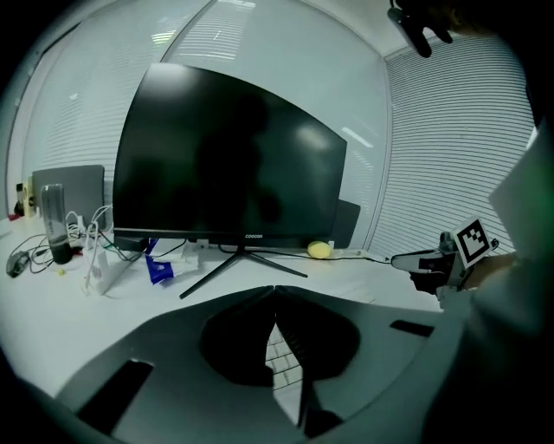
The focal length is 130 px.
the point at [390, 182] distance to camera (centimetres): 63.7
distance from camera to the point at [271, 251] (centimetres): 47.4
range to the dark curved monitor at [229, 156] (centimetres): 24.7
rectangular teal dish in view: no
